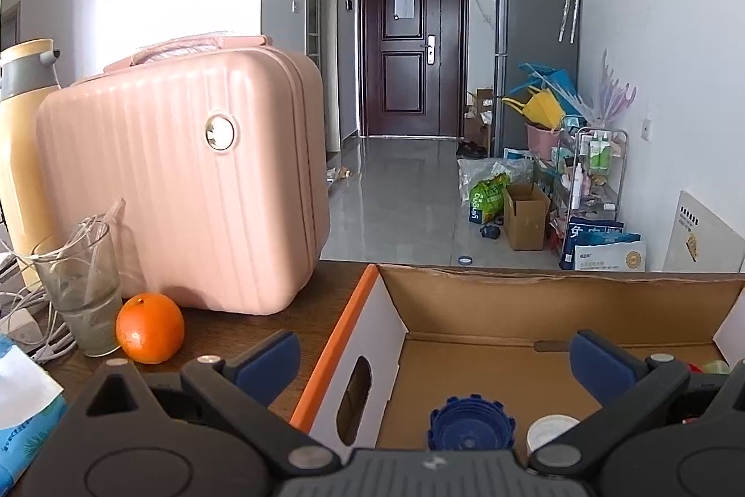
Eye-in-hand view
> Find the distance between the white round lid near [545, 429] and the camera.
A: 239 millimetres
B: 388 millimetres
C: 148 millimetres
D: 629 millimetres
A
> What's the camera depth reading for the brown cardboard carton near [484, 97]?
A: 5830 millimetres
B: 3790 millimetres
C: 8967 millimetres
B
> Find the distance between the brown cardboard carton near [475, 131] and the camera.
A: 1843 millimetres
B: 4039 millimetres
B
